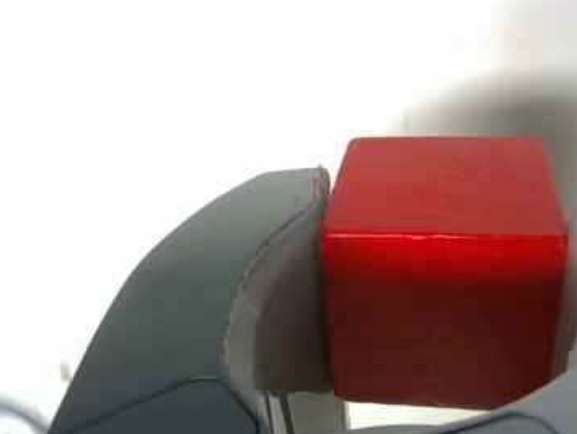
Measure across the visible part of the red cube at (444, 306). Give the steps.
True size ≈ 5.2 cm
Edges: (444, 137), (444, 405)
Apparent size = 405 − 137 = 268 px
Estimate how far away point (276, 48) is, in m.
0.250
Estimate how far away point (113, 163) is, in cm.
29.2
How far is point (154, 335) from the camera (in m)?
0.083
